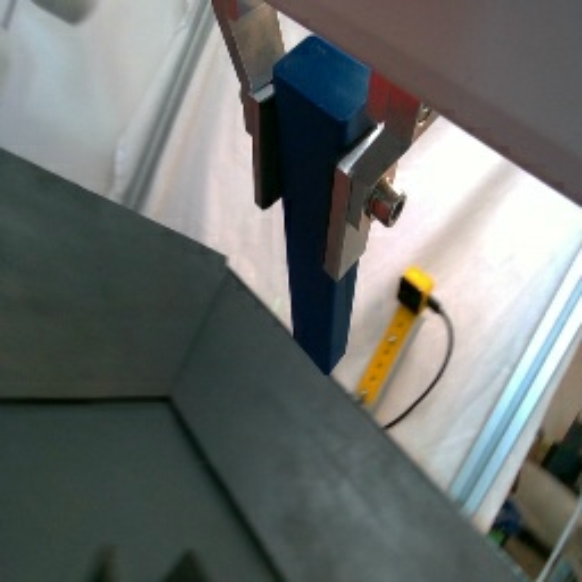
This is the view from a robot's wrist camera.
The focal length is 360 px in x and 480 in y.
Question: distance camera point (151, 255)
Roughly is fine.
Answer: 54 centimetres

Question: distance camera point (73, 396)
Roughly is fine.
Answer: 42 centimetres

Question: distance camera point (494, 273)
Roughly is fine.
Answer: 57 centimetres

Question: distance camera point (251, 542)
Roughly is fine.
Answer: 43 centimetres

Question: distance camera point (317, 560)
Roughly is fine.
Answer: 42 centimetres

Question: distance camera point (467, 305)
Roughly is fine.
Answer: 57 centimetres

